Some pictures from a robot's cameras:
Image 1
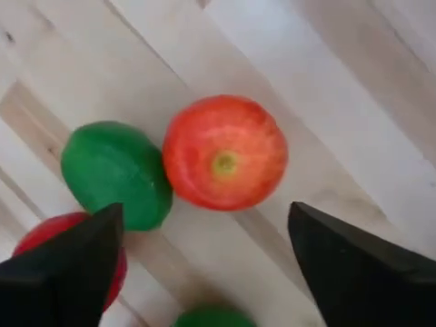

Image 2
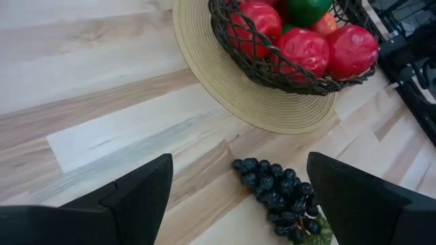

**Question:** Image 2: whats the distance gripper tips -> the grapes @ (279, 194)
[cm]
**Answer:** About 19.1 cm.

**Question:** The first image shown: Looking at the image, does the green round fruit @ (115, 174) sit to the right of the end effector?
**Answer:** No.

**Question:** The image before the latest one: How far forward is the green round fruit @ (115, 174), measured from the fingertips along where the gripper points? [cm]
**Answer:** About 7.0 cm.

